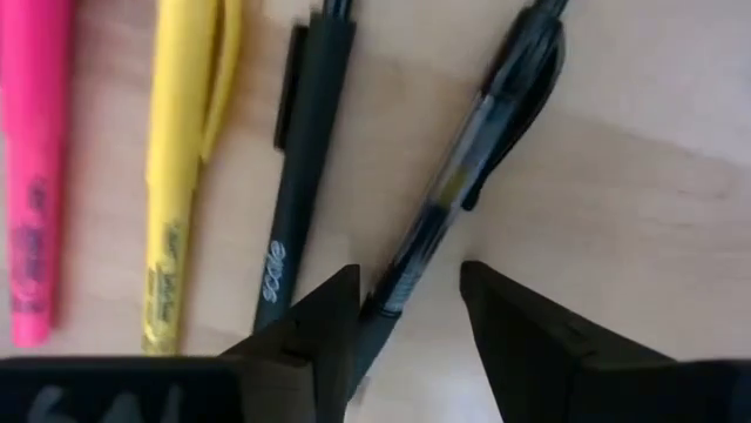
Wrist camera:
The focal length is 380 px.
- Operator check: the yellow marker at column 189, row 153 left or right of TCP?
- left
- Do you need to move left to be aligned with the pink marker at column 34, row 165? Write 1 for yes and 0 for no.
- 1
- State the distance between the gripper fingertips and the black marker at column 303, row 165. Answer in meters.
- 0.045 meters
